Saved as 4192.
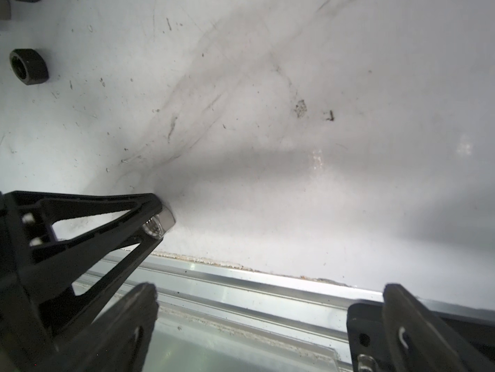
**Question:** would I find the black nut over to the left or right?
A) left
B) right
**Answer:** A) left

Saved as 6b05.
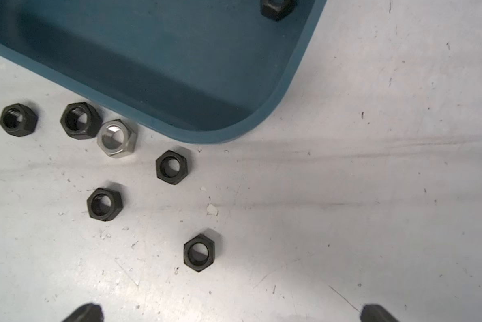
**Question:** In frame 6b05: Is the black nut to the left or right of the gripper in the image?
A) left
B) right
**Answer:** A) left

